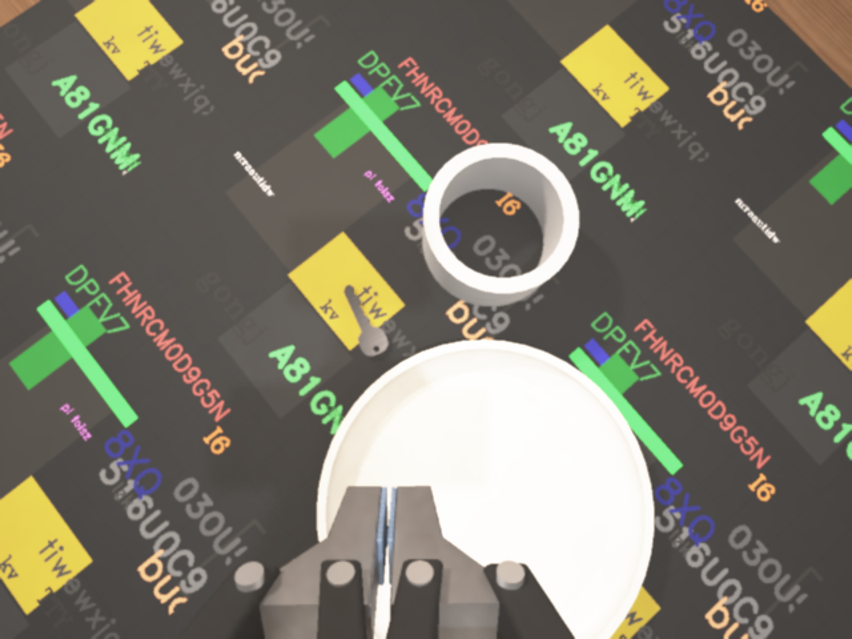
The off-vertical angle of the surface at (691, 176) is 90°.
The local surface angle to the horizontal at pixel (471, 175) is 90°.
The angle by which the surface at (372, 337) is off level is 0°.
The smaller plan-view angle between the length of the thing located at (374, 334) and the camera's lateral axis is 65°.
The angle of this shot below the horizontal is 82°.
